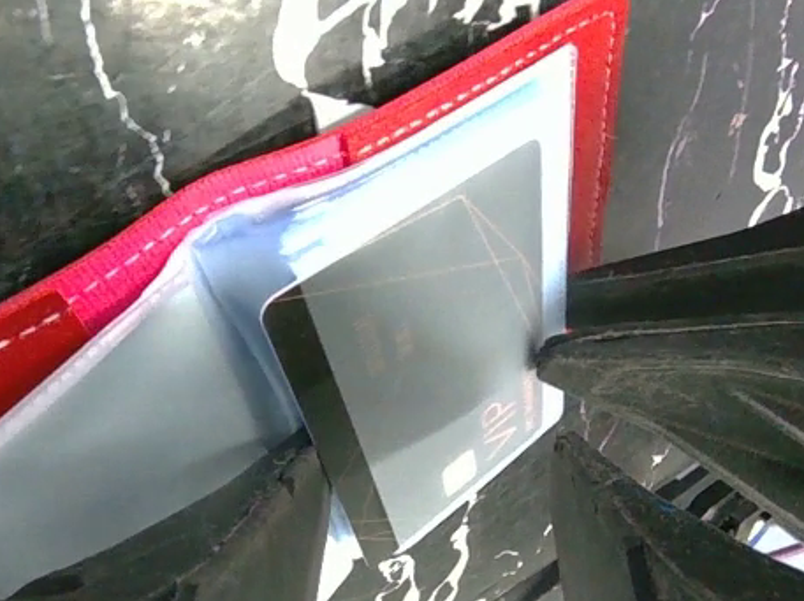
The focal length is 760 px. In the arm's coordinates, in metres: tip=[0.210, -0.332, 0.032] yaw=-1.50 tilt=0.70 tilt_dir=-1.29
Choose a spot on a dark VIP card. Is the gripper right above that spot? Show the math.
Dark VIP card: at (403, 331)
Spot straight below the gripper: (429, 435)
Offset right in the image ≈ -0.005 m
Offset up in the image ≈ 0.029 m
Image right, in the arm's axes = (cos(yaw), sin(yaw)) = (cos(-1.50), sin(-1.50)) = (0.071, -0.997)
Image up, in the arm's axes = (-sin(yaw), cos(yaw)) = (0.997, 0.071)
Move = offset right × image right + offset up × image up = -0.005 × (0.071, -0.997) + 0.029 × (0.997, 0.071) = (0.029, 0.007) m
Goal = tip + move = (0.210, -0.332) + (0.029, 0.007) = (0.239, -0.325) m
Distance to move = √(0.029² + 0.007²) = 0.030 m
Lined up (within 0.02 m)? 0.030 ≥ 0.02, so no
